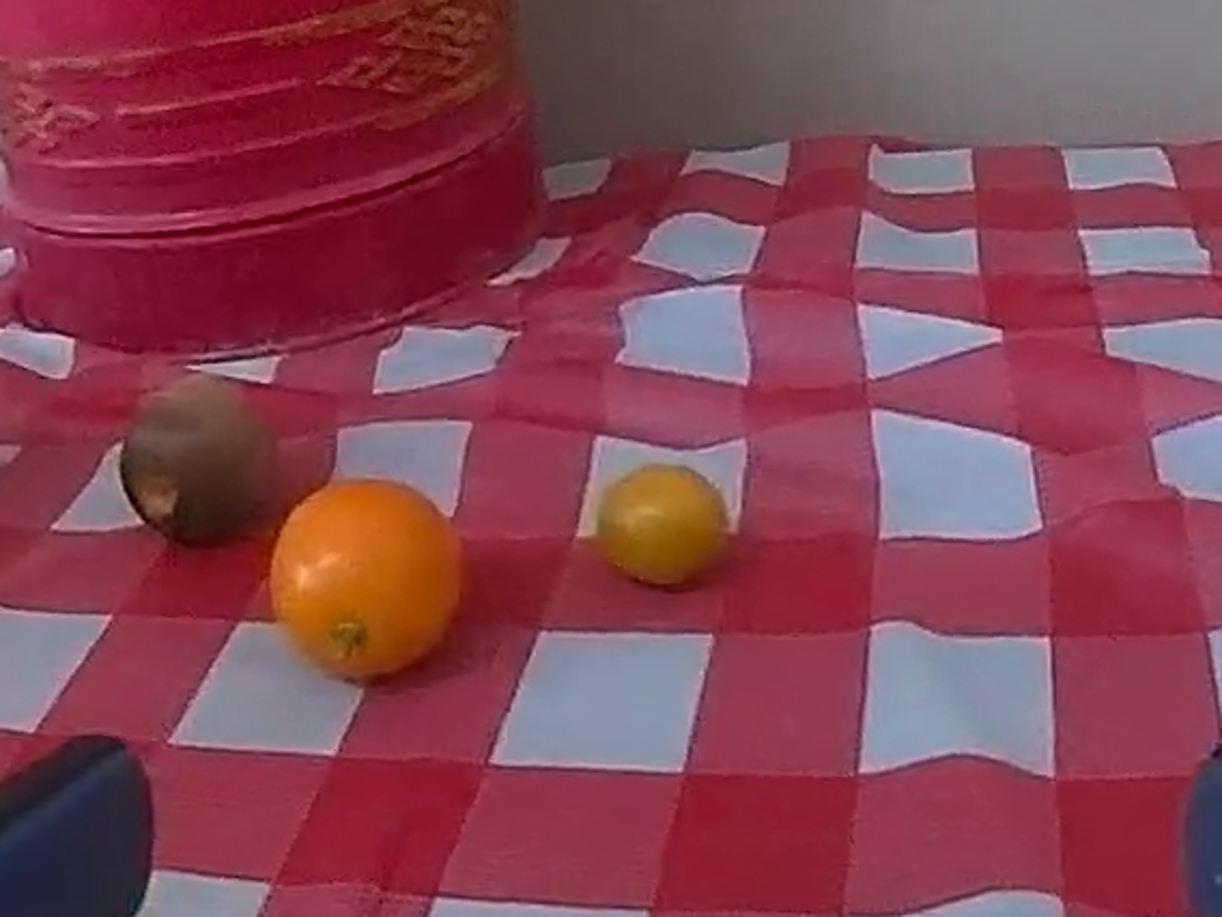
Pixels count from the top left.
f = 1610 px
Query: If each half of the frame held a separate inventory, which half's inventory, right or left, would contain the brown kiwi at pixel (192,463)?
Result: left
Query: Seen from the reverse side of a transparent slide of this photo, which side of the brown kiwi is the small round orange fruit at pixel (659,524) on: left or right?
Result: left
